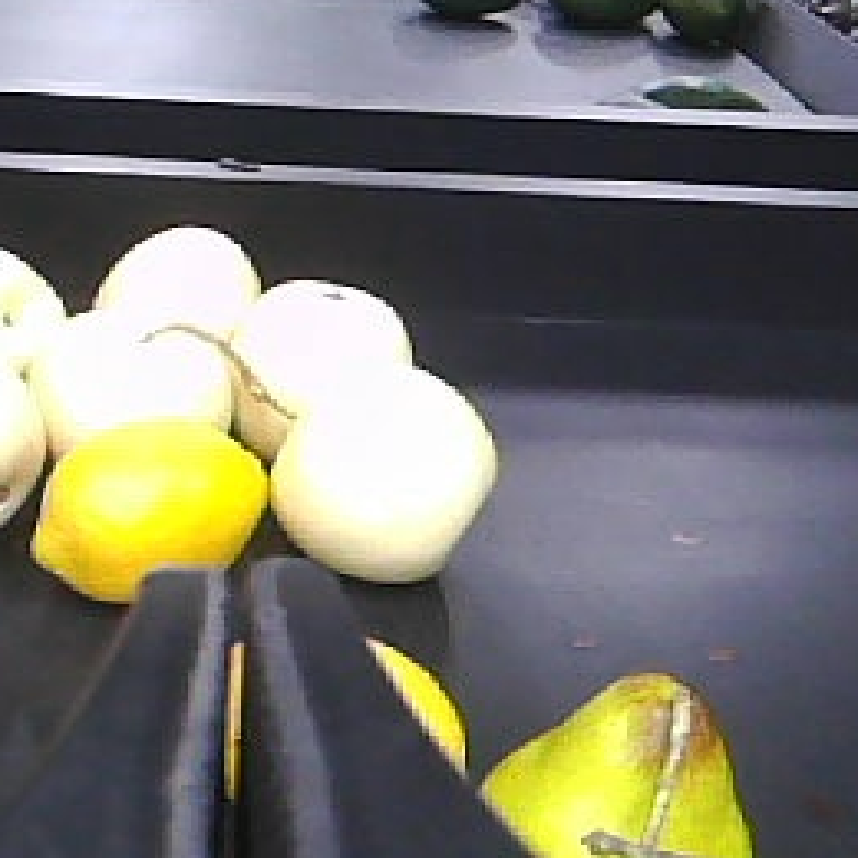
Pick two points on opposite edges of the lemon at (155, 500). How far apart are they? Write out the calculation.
Real span: about 8.8 cm
Endpoints: (32, 546), (258, 463)
Apparent span = sqrt((258 - 32)^2 + (546 - 463)^2) = 241 px
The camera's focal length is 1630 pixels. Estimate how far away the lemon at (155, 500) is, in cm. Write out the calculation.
Depth = focal length * real span / apparent span = 1630 * 8.8 / 241 = 59.5 cm
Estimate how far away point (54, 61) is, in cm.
119.2
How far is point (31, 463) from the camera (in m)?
0.621
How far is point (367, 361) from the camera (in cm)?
66.4
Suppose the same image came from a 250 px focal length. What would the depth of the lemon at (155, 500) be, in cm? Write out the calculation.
Depth = focal length * real span / apparent span = 250 * 8.8 / 241 = 9.1 cm
